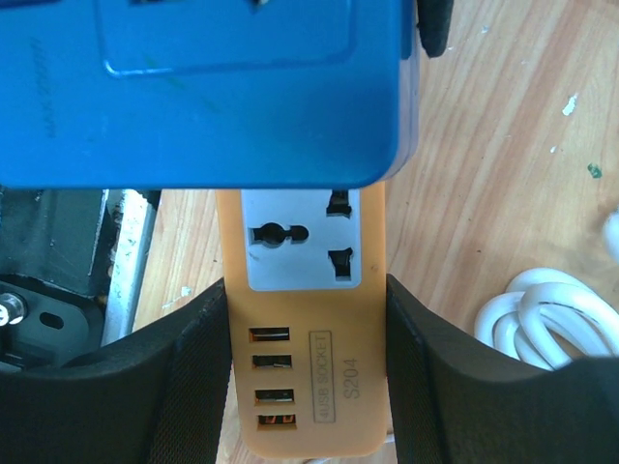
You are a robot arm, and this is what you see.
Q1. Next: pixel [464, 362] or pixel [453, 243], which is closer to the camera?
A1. That would be pixel [464, 362].

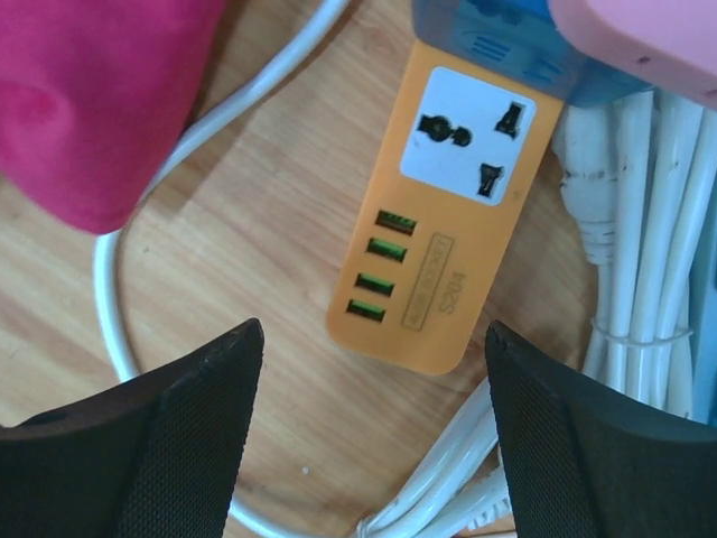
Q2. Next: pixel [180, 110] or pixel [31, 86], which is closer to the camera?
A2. That would be pixel [31, 86].

